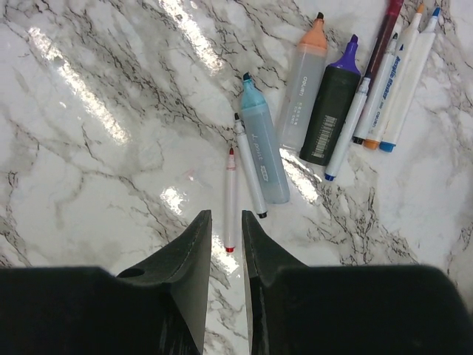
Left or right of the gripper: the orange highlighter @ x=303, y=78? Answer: right
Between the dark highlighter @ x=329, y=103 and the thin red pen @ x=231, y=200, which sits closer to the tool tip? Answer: the thin red pen
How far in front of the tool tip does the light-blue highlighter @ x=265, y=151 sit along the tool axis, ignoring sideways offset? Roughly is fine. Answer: 8 cm
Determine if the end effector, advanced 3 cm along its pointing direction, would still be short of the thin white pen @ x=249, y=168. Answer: yes
